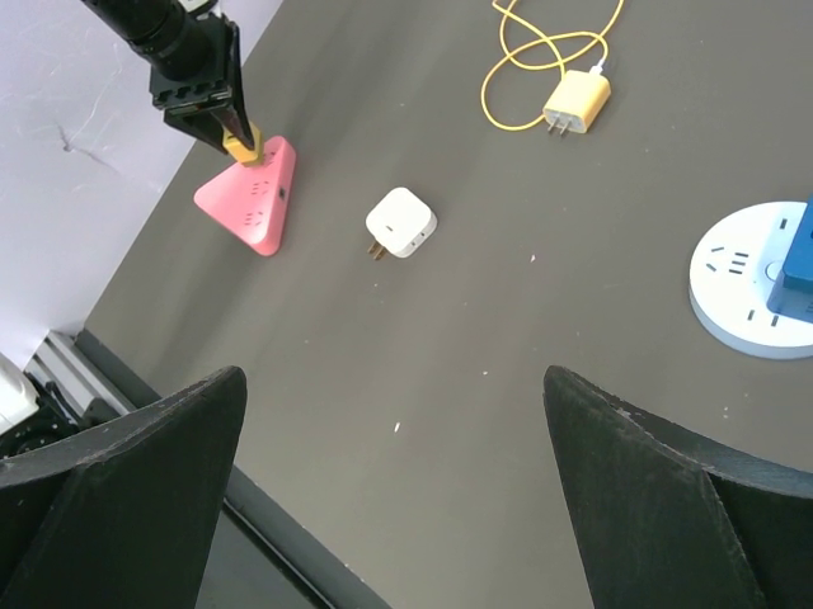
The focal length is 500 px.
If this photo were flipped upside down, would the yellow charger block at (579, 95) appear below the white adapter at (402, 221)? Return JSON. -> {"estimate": "yes"}
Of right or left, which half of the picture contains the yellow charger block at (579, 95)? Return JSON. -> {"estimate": "right"}
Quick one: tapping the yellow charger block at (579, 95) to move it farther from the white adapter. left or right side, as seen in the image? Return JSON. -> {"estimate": "left"}
